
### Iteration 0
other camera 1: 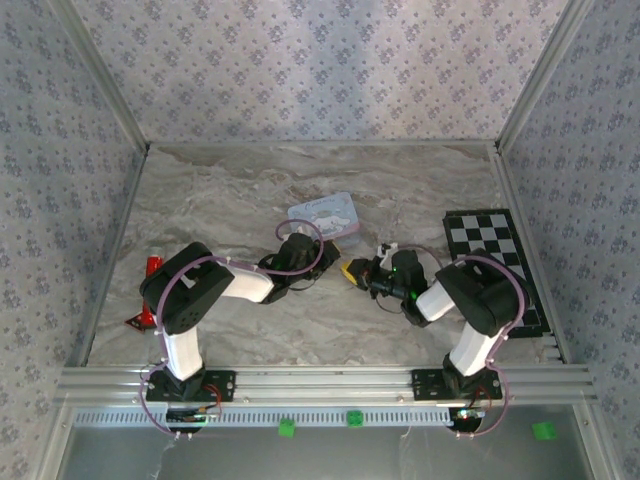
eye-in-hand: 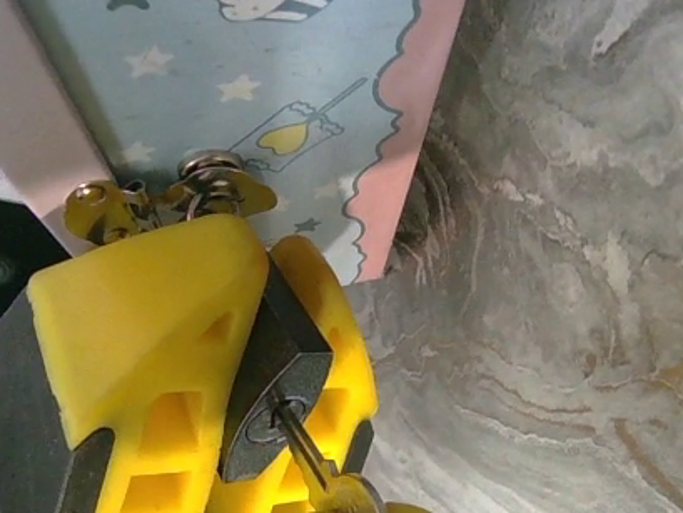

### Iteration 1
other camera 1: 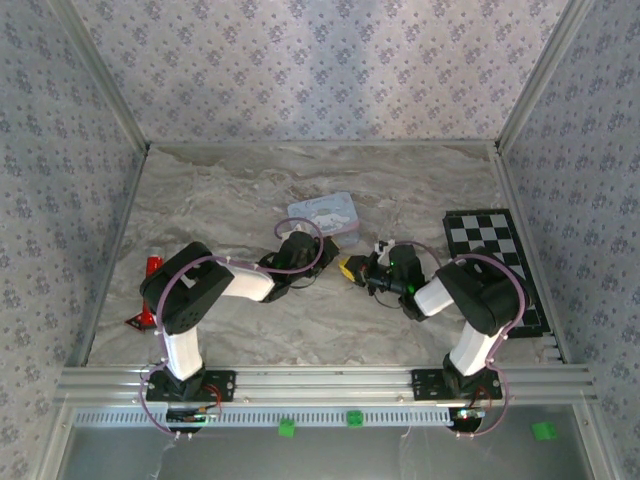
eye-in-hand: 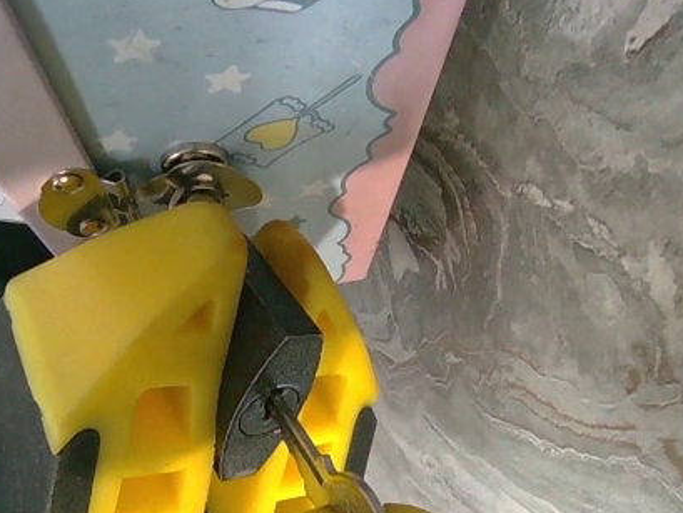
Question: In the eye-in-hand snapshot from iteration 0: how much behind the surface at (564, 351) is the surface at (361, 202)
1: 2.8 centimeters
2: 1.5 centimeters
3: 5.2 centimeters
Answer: 1

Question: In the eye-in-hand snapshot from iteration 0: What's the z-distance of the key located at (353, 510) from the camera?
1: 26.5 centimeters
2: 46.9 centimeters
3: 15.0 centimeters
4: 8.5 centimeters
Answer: 4

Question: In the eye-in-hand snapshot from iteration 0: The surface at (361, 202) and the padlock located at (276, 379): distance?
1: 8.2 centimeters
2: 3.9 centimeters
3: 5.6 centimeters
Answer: 3

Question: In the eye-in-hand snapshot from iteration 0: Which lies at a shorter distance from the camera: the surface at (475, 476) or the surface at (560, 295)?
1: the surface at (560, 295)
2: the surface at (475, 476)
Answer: 1

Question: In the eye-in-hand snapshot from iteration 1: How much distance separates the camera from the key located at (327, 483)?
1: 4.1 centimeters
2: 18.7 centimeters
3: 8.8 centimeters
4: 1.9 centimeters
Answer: 3

